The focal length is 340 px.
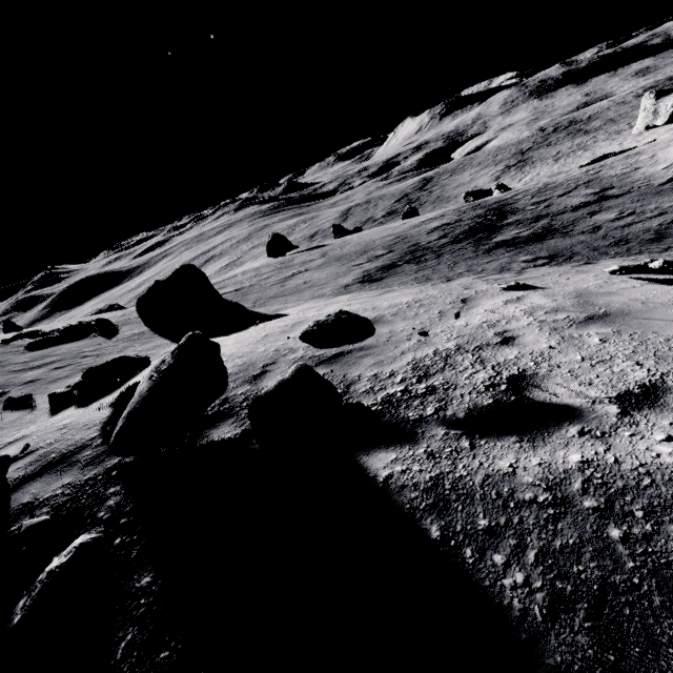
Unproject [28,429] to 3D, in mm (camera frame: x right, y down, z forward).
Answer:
(-5920, 1791, 6477)

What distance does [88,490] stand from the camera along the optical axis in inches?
155

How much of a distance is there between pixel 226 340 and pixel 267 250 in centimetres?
2403

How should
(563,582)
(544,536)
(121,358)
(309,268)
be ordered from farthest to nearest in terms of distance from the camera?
(309,268)
(121,358)
(544,536)
(563,582)

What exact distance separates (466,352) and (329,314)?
2.13 metres

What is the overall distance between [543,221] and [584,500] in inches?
699

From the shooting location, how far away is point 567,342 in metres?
4.51

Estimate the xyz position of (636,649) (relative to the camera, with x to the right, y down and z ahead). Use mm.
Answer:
(1582, 1649, 1773)

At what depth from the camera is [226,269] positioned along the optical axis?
7356 centimetres

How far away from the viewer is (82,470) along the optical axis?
4.41 meters

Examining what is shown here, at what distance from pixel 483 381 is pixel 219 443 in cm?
336

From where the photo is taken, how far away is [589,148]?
50.1 meters

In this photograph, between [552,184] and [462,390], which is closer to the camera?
[462,390]

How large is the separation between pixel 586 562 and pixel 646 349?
9.74ft

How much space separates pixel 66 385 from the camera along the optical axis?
8.58m

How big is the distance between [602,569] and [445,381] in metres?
2.43

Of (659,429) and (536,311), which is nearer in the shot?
(659,429)

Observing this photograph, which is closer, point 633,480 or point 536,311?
point 633,480

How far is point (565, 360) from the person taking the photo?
407 centimetres

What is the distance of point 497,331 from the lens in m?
5.50

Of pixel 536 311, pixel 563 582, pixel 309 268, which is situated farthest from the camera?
pixel 309 268

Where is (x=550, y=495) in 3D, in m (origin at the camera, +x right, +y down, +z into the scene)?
(1.55, 1.15, 2.43)

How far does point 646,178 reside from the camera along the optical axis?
59.0ft
